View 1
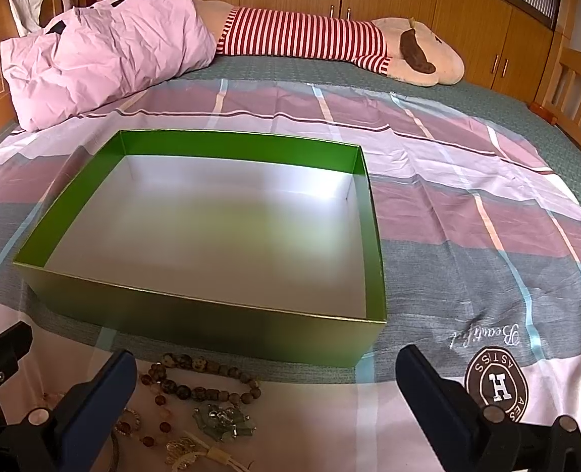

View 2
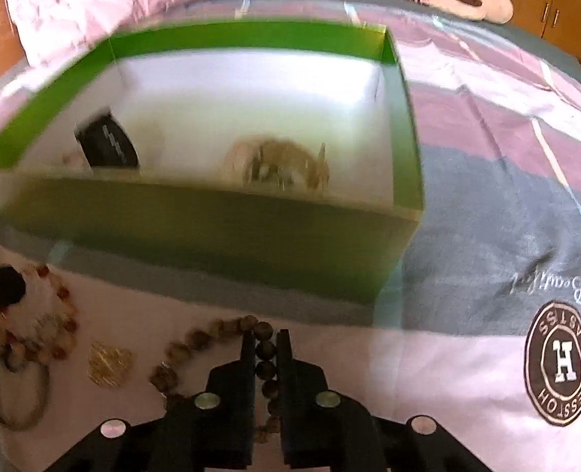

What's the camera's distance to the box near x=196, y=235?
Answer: about 12.8 centimeters
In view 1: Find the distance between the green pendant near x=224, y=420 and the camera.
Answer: about 17.7 centimeters
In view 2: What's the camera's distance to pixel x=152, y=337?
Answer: about 13.9 centimeters
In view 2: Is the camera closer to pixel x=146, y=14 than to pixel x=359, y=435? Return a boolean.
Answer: false
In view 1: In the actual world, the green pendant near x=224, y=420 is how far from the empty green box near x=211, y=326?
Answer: about 6.6 centimeters
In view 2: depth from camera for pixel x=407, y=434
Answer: about 6.4 centimeters
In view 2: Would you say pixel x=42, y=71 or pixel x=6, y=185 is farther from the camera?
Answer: pixel x=42, y=71
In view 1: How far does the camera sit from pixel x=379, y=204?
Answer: about 35.7 centimeters
